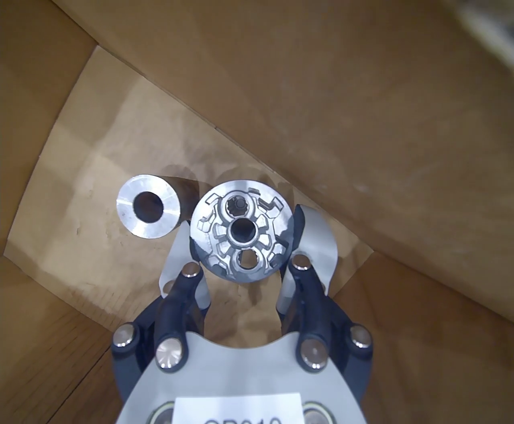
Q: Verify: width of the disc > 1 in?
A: Yes.
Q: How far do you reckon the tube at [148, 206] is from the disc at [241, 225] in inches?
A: 2.5 in.
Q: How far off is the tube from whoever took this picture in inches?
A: 4.8 in.
